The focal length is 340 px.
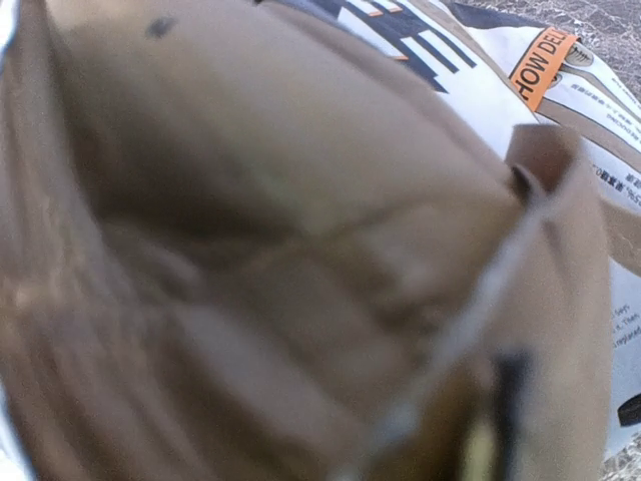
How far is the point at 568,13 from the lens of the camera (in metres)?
0.224

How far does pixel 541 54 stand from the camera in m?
0.094

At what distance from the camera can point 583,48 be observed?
0.300 ft

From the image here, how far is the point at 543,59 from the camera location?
0.093 metres
